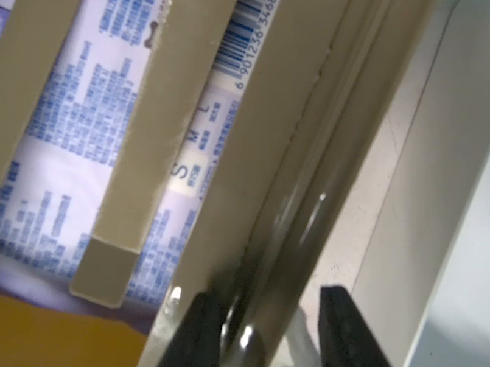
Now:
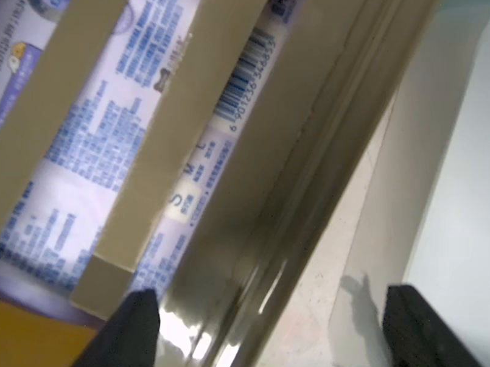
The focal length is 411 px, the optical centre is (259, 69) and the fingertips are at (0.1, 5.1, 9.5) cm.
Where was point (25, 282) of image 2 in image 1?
[23, 273]
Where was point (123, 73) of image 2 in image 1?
[108, 32]
